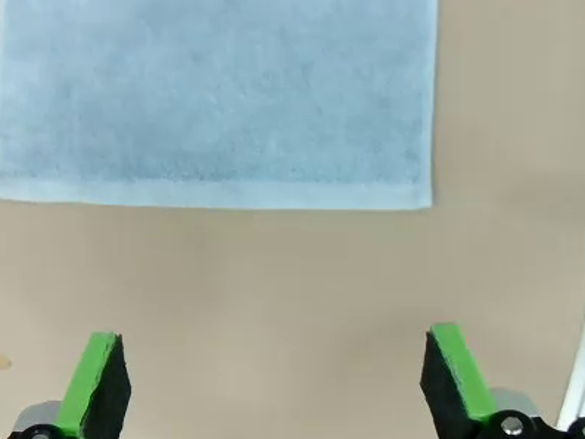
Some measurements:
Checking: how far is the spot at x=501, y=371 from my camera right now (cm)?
Its depth is about 40.3 cm.
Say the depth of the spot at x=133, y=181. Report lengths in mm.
Maybe 383 mm.
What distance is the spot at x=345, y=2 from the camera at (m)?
About 0.350 m.
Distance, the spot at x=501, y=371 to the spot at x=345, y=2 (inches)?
That's roughly 12.3 in.
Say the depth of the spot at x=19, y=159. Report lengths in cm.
Estimated at 38.4 cm.
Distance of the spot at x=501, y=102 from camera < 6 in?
no
